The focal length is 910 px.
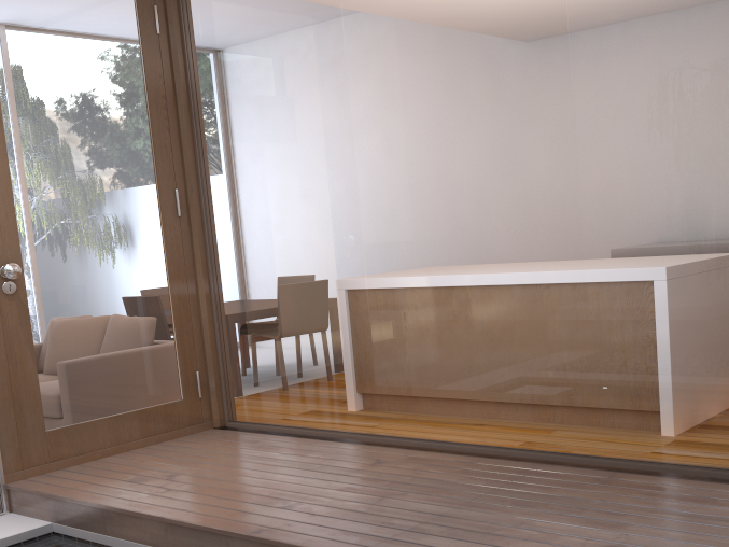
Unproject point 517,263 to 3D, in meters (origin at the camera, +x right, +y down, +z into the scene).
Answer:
(0.63, -0.05, 3.78)

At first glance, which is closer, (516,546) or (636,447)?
(516,546)

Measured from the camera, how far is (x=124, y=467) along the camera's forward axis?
184 inches

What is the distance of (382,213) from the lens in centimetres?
434

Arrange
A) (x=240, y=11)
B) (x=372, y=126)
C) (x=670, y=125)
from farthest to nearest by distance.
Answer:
(x=240, y=11) → (x=372, y=126) → (x=670, y=125)

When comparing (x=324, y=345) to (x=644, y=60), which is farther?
(x=324, y=345)

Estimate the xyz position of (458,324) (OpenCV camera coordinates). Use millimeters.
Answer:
(417, 226, 4058)

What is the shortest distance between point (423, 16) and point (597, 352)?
1.66 meters

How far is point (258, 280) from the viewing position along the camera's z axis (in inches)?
199

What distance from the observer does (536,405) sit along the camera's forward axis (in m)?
3.77

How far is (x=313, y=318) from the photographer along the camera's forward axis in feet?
15.6

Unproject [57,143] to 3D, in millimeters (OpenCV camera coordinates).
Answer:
(-1427, -611, 4897)

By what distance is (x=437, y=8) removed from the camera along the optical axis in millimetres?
3980

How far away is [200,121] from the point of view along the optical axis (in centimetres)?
528

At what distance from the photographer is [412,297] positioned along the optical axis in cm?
425

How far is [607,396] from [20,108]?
309 centimetres

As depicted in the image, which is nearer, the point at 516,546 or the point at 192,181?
the point at 516,546

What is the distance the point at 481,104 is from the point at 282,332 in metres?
1.75

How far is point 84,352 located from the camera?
494 cm

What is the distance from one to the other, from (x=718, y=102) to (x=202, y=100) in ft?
9.91

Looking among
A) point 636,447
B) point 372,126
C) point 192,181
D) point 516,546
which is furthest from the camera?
point 192,181

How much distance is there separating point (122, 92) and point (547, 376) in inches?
109

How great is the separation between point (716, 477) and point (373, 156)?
2.17 m
